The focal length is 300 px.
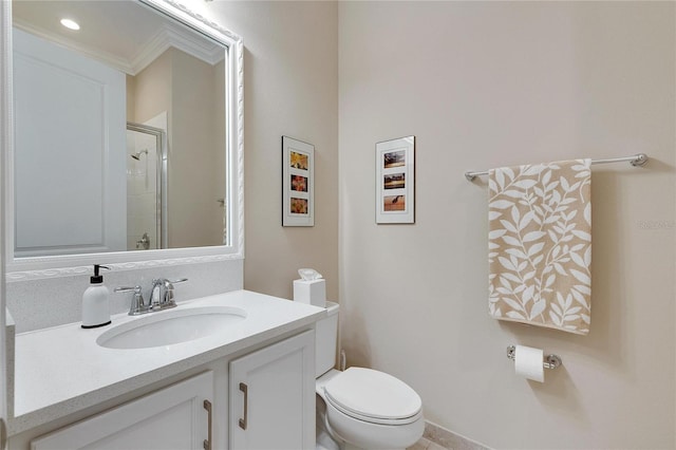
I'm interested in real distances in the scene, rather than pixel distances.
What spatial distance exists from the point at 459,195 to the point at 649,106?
0.77m

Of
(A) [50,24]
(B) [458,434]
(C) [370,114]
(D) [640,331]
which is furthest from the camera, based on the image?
(C) [370,114]

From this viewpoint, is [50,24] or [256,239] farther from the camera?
[256,239]

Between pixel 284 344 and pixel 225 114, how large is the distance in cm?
108

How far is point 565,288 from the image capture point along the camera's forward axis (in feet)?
4.13

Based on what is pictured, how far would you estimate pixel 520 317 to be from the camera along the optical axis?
1.36 metres

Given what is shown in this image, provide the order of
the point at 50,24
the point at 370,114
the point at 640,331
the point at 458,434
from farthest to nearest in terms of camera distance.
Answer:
the point at 370,114 → the point at 458,434 → the point at 640,331 → the point at 50,24

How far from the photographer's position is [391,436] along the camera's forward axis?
45.9 inches

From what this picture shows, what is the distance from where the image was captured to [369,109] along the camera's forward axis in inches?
76.7

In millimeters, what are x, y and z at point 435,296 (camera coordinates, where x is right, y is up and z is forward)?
(539, -394, 1682)

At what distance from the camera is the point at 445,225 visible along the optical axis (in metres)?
1.65

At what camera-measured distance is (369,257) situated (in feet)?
6.42

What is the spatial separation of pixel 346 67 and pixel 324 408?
2.05 meters

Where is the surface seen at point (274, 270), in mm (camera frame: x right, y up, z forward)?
(-343, -247, 1636)

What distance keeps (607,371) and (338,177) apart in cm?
166

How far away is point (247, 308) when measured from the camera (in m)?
1.15

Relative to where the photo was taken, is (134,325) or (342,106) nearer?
(134,325)

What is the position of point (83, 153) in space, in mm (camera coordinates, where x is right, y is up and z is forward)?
(-866, 243, 1038)

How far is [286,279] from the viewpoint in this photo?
1.70 metres

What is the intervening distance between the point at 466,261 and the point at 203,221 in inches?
51.5

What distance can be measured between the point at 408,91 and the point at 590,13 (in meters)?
0.83

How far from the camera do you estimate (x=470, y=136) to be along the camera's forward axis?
5.16 ft

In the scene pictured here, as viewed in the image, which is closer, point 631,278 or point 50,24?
point 50,24
